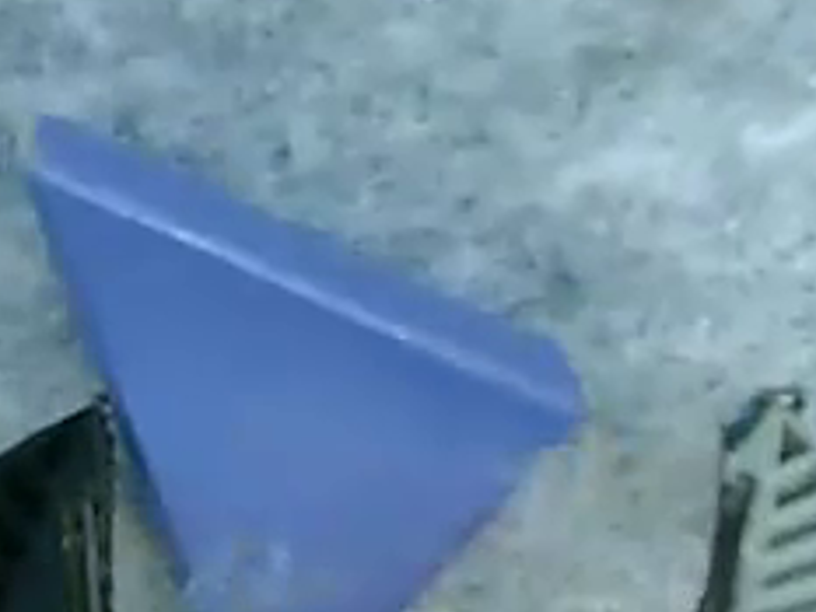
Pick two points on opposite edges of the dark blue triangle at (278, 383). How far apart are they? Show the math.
Real size ≈ 2.7 cm
Edge pixels: (134, 443), (465, 308)
Size in the image = √((465 − 134)² + (443 − 308)²) = 357 px
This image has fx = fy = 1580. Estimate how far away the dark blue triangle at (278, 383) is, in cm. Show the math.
Distance from the camera = focal length × real size / size in the image = 1580 × 2.7 / 357 = 11.9 cm
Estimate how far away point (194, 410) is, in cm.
11.8
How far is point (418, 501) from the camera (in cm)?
12.2
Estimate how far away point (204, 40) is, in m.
0.111
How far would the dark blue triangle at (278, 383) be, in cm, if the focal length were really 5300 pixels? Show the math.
Distance from the camera = focal length × real size / size in the image = 5300 × 2.7 / 357 = 40.1 cm
